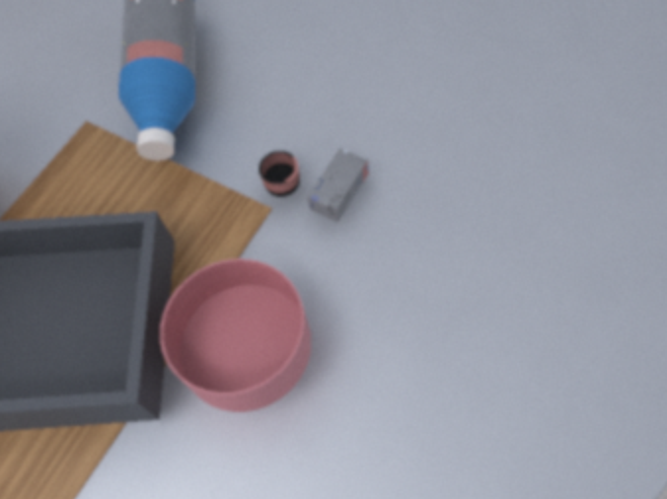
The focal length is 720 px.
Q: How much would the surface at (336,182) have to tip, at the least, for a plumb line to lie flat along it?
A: approximately 89 degrees
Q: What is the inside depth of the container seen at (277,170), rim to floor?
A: approximately 1.9 cm
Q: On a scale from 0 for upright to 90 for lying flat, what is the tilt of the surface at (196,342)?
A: approximately 90 degrees
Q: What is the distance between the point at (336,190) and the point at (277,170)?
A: approximately 6.7 cm
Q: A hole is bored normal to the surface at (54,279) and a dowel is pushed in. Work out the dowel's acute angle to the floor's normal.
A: approximately 0 degrees
